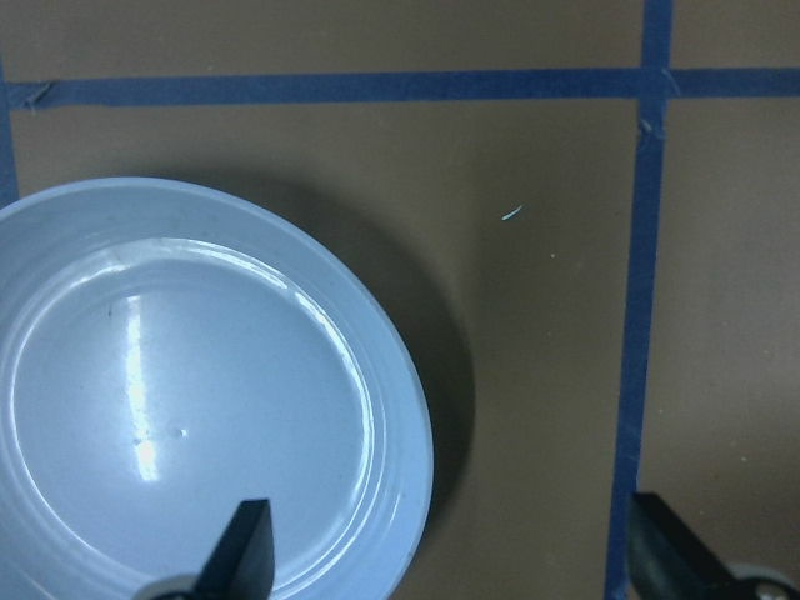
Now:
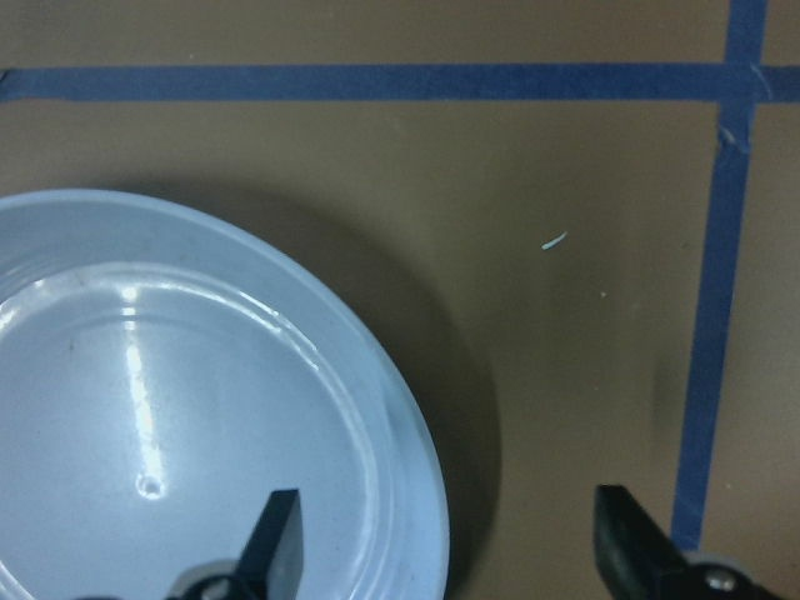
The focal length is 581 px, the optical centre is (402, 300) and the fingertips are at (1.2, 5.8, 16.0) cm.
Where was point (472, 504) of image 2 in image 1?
[452, 432]
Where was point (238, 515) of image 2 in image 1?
[255, 451]
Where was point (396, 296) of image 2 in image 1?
[386, 261]
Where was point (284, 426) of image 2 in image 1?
[293, 374]
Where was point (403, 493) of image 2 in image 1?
[394, 426]
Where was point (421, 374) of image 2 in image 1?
[409, 324]
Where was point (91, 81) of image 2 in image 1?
[125, 90]
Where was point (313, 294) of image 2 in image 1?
[318, 259]
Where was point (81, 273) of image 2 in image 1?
[119, 249]
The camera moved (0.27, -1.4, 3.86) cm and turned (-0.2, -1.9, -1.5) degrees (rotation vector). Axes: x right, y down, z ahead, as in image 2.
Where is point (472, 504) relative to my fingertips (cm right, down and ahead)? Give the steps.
In image 1: (452, 432)
Lens distortion: small
With the camera's turn undone = (452, 432) rotated by (0.2, 1.9, 1.5) degrees = (468, 432)
Disparity in y = 432 − 504 = -72 px
Pixels from centre = 432 − 300 = 132 px
Depth = (focal length × move down − pixels from centre × move ahead) ÷ disparity = (581 × (-1.4) − 132 × 3.86) ÷ (-72) = (-813.4 − 509.52) ÷ (-72) = -1322.92 ÷ (-72) = 18.4 cm
Right of the camera = (x − centre x) × depth ÷ focal length = (472 − 402) × 18.4 ÷ 581 = 2.2 cm
Down from the camera = (y − centre y) × depth ÷ focal length = (504 − 300) × 18.4 ÷ 581 = 6.5 cm
From the fingertips = (right, down, depth) − fingertips = (2.2, 6.5, 18.4) − (1.2, 5.8, 16.0) = (1.0, 0.7, 2.4) cm
Between the fingers? no
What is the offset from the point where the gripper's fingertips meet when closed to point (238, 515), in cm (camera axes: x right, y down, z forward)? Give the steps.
In image 1: (255, 451)
Lens distortion: small
With the camera's turn undone = (255, 451) rotated by (0.2, 1.9, 1.5) degrees = (272, 444)
Disparity in y = 444 − 515 = -71 px
Pixels from centre = 444 − 300 = 144 px
Depth = (focal length × move down − pixels from centre × move ahead) ÷ disparity = (581 × (-1.4) − 144 × 3.86) ÷ (-71) = (-813.4 − 555.84) ÷ (-71) = -1369.24 ÷ (-71) = 19.3 cm
Right of the camera = (x − centre x) × depth ÷ focal length = (238 − 402) × 19.3 ÷ 581 = -5.4 cm
Down from the camera = (y − centre y) × depth ÷ focal length = (515 − 300) × 19.3 ÷ 581 = 7.1 cm
From the fingertips = (right, down, depth) − fingertips = (-5.4, 7.1, 19.3) − (1.2, 5.8, 16.0) = (-6.6, 1.3, 3.3) cm
Between the fingers? no
